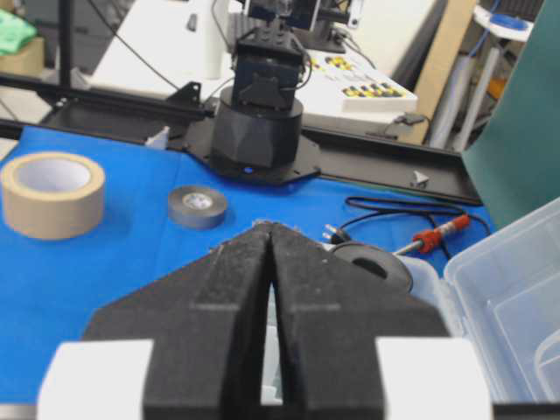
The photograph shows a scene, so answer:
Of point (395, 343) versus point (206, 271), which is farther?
point (206, 271)

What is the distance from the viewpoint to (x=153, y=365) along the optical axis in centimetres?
7.8

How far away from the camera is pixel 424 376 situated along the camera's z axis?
0.078 metres

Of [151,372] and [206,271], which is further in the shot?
[206,271]

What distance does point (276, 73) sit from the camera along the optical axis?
2.298ft

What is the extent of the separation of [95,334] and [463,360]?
0.171ft

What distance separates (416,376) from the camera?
0.078m

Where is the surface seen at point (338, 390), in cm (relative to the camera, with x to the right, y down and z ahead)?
(0.8, 2.3, 7.6)

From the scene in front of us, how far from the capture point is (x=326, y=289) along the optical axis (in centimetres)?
10.0

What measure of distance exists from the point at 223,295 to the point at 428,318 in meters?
0.034

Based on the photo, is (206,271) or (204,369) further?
(206,271)

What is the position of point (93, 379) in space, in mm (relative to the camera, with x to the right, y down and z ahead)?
(-25, 22, 77)

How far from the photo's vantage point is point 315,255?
120mm

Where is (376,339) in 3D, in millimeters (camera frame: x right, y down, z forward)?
(14, 17, 81)

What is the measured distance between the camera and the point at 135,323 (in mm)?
85

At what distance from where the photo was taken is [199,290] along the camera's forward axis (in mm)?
99

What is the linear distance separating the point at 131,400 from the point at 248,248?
0.178 ft

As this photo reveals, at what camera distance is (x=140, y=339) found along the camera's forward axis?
8.1 cm
